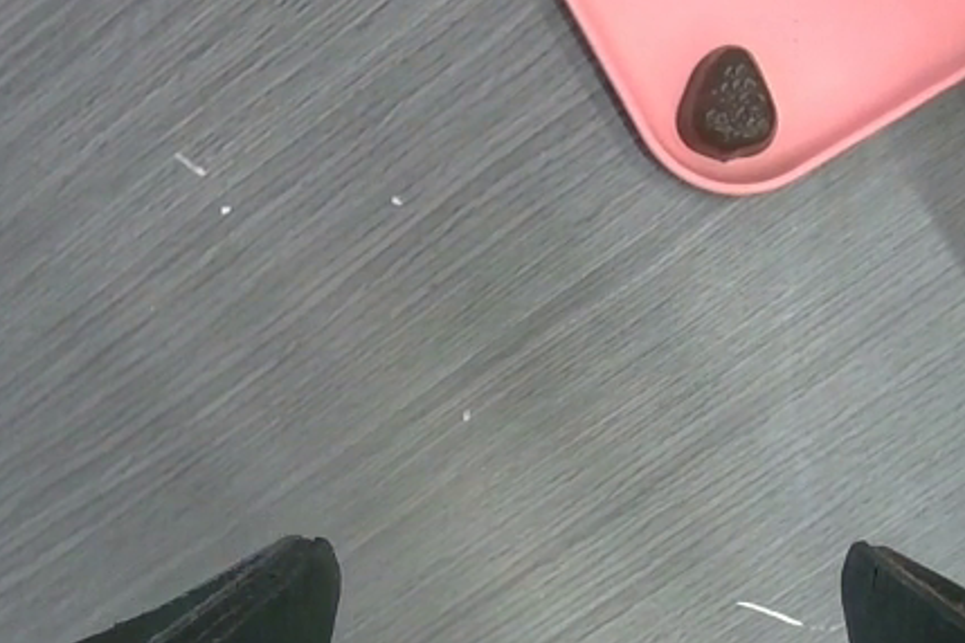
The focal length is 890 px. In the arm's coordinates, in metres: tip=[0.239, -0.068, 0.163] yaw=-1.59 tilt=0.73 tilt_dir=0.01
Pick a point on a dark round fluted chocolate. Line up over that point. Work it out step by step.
Dark round fluted chocolate: pixel (727, 109)
Where the gripper would land: (600, 439)
Offset right in the image: about 0.037 m
Offset up in the image: about 0.102 m
Image right, in the arm's axes = (cos(yaw), sin(yaw)) = (cos(-1.59), sin(-1.59)) = (-0.019, -1.000)
Image up, in the arm's axes = (-sin(yaw), cos(yaw)) = (1.000, -0.019)
Move = offset right * image right + offset up * image up = 0.037 * (-0.019, -1.000) + 0.102 * (1.000, -0.019) = (0.101, -0.039) m
Goal = tip + move = (0.239, -0.068) + (0.101, -0.039) = (0.340, -0.107) m
Length of the move = sqrt(0.101^2 + (-0.039)^2) = 0.108 m
Lined up before moving (within 0.02 m)? 0.108 >= 0.02, so no
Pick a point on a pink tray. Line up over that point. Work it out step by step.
Pink tray: pixel (867, 7)
Where the gripper would land: (600, 439)
Offset right in the image: about 0.081 m
Offset up in the image: about 0.135 m
Image right, in the arm's axes = (cos(yaw), sin(yaw)) = (cos(-1.59), sin(-1.59)) = (-0.019, -1.000)
Image up, in the arm's axes = (-sin(yaw), cos(yaw)) = (1.000, -0.019)
Move = offset right * image right + offset up * image up = 0.081 * (-0.019, -1.000) + 0.135 * (1.000, -0.019) = (0.133, -0.084) m
Goal = tip + move = (0.239, -0.068) + (0.133, -0.084) = (0.372, -0.152) m
Length of the move = sqrt(0.133^2 + (-0.084)^2) = 0.157 m
Lined up before moving (within 0.02 m)? 0.157 >= 0.02, so no
